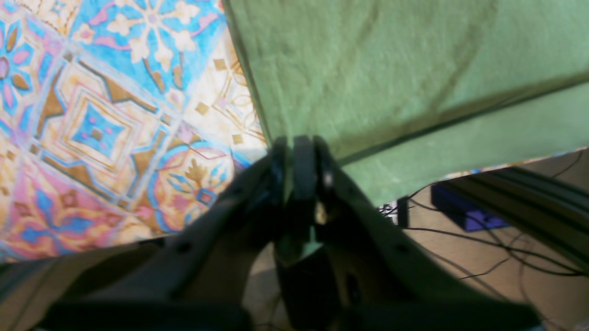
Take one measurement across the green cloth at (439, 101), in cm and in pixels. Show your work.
Actual size ≈ 24.8 cm
Opposite edges: (254, 101), (580, 101)
Apparent size = 580 - 254 = 326 px
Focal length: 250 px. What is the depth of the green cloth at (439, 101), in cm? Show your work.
Depth = focal length · actual size / apparent size = 250 · 24.8 / 326 = 19.0 cm
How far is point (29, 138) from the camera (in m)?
0.181
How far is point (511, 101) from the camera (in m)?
0.186
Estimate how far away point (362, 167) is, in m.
0.193
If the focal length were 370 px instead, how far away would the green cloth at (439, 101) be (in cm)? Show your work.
Depth = focal length · actual size / apparent size = 370 · 24.8 / 326 = 28.1 cm
